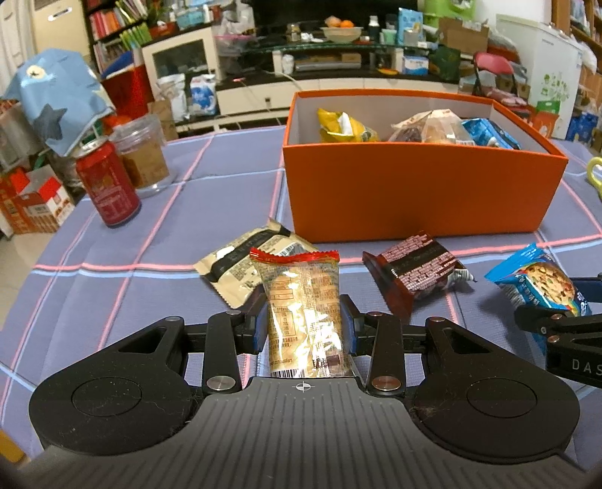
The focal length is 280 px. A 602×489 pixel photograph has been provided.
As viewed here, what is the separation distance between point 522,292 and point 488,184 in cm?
10.5

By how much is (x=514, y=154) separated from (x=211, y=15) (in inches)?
68.96

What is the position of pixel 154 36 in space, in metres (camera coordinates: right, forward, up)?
(-0.948, 1.214, 1.230)

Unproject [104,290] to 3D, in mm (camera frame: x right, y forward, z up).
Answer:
(-221, 243, -61)

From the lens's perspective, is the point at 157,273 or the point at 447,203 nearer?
the point at 447,203

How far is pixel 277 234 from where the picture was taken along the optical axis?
26.1 centimetres

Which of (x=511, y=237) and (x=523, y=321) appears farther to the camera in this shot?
(x=511, y=237)

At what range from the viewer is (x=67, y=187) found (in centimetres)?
102.3

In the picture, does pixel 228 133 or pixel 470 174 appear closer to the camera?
pixel 470 174

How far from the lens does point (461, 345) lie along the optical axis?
0.080 m

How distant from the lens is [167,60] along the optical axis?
4.375 ft

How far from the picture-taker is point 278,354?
12.1 cm

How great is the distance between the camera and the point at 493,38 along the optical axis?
1133 millimetres

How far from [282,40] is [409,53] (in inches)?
28.65

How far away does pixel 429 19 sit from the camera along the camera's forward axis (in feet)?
4.393

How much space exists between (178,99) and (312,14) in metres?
0.961

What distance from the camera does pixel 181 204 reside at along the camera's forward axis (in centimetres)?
34.5

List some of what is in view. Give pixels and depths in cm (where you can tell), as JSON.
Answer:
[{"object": "dark brown packet", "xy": [418, 271], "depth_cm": 20.2}, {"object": "beige packet", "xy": [248, 263]}, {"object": "clear biscuit packet", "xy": [301, 312]}, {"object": "orange box", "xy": [421, 192], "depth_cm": 22.4}, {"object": "worktop", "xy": [151, 241], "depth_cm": 29.6}]
